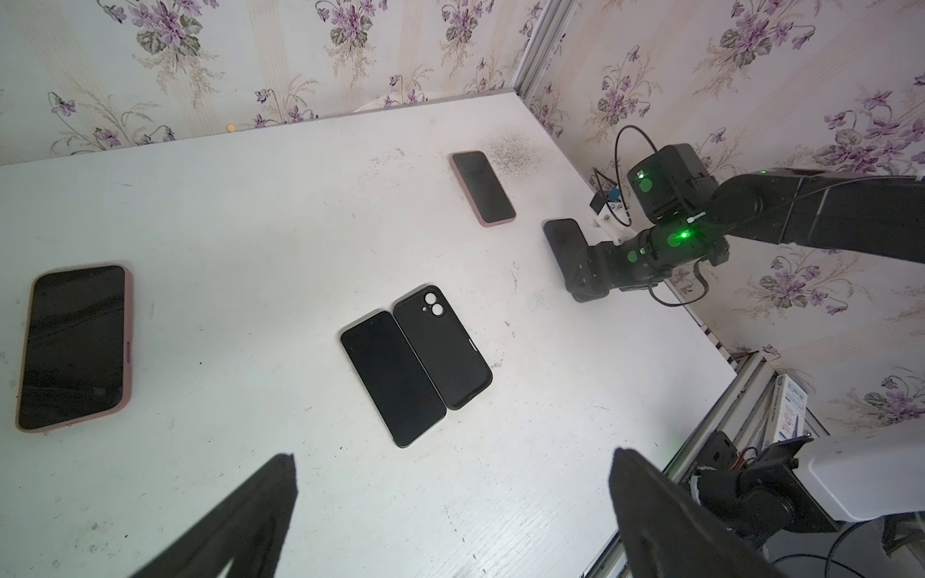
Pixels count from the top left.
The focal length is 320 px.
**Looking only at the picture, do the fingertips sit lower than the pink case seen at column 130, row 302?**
yes

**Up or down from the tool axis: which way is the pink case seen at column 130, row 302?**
down

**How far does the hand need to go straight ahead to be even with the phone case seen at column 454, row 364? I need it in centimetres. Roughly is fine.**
approximately 27 centimetres

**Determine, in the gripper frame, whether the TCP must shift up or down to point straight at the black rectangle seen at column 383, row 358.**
down

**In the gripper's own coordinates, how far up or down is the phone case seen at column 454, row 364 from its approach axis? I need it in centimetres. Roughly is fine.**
down: 19 centimetres

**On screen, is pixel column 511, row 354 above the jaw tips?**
yes

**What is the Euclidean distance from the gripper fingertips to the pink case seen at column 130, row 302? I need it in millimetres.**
approximately 435 millimetres

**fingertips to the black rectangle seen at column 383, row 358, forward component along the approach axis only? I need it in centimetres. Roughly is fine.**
approximately 26 centimetres

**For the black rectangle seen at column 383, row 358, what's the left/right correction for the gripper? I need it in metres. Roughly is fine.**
left: 0.09 metres

